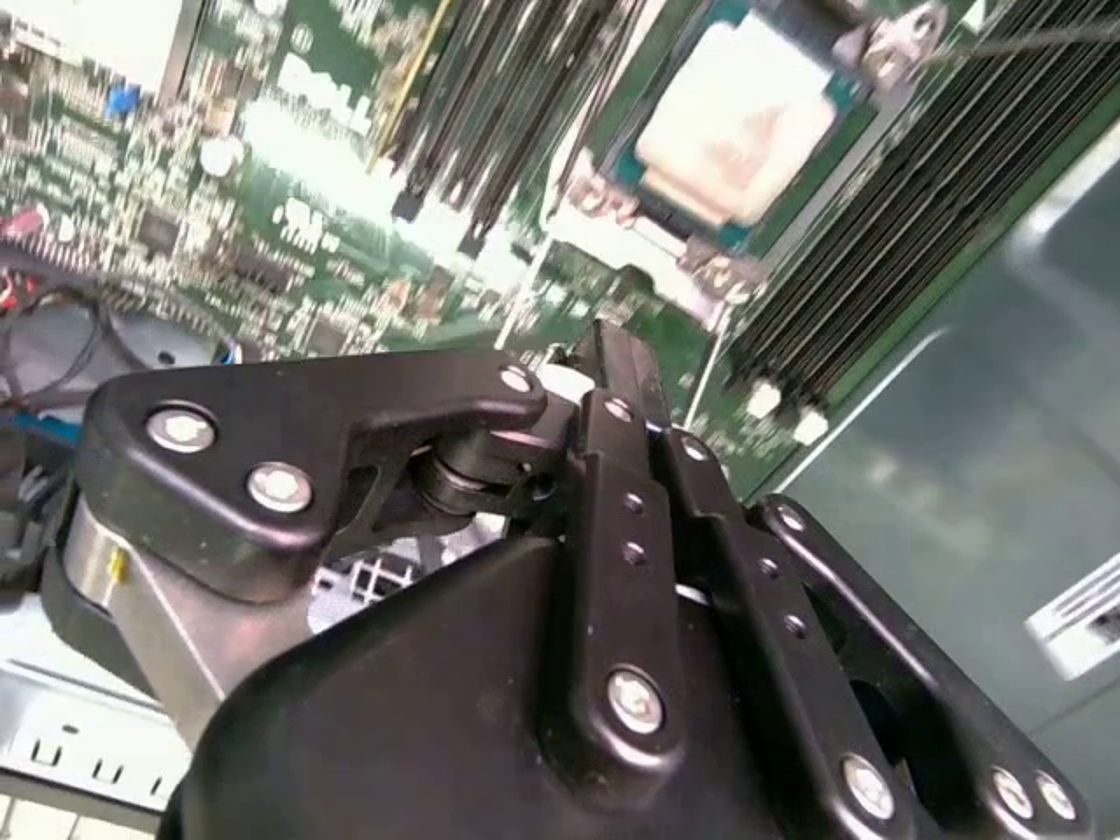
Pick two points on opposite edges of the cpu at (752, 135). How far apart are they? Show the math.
Actual size ≈ 4.3 cm
Opposite edges: (671, 81), (801, 167)
Size in the image = √((801 − 671)² + (167 − 81)²) = 156 px
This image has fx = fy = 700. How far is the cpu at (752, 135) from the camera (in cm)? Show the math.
Distance = focal length × actual size / size in the image = 700 × 4.3 / 156 = 19.3 cm
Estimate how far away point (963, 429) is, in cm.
19.4
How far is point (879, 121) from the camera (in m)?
0.19
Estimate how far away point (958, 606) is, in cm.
17.0
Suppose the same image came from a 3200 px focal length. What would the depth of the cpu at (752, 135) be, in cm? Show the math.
Distance = focal length × actual size / size in the image = 3200 × 4.3 / 156 = 88.2 cm
